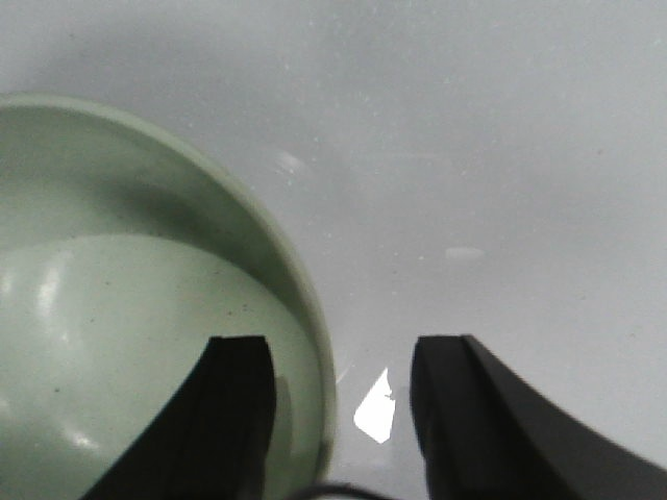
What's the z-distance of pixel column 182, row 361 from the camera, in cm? 16.5 cm
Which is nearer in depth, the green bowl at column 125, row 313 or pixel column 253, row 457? pixel column 253, row 457
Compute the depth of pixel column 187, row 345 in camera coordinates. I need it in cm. 16.4 cm
